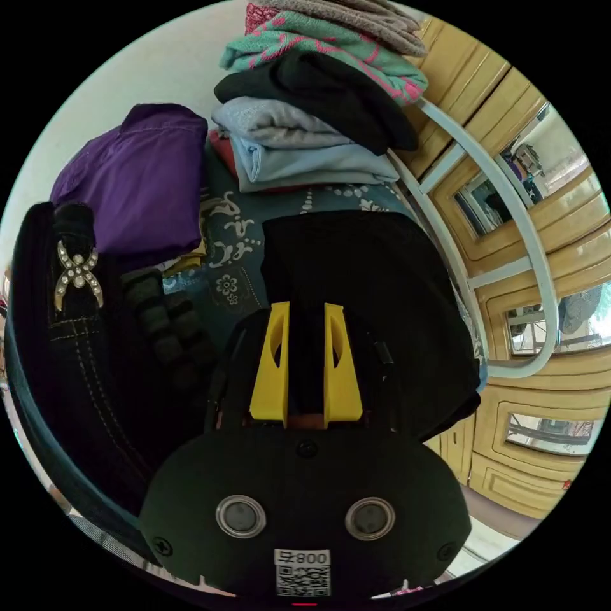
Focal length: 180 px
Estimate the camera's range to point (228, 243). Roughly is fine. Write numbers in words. Thirty-five centimetres.
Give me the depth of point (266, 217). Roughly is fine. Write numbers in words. Thirty-eight centimetres.
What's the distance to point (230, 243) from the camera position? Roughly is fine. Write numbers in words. Thirty-five centimetres.
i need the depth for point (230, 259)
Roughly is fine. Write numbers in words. Thirty-five centimetres.
